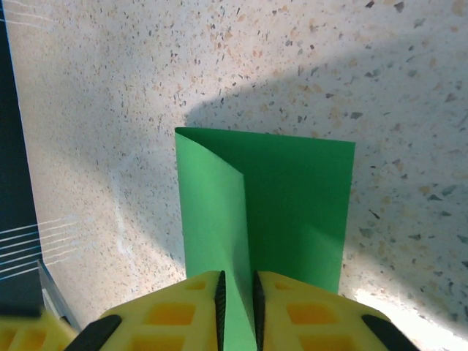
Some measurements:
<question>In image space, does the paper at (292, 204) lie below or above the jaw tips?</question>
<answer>above</answer>
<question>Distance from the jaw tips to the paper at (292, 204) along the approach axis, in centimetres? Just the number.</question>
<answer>2.6</answer>
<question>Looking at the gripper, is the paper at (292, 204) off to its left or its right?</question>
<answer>right</answer>
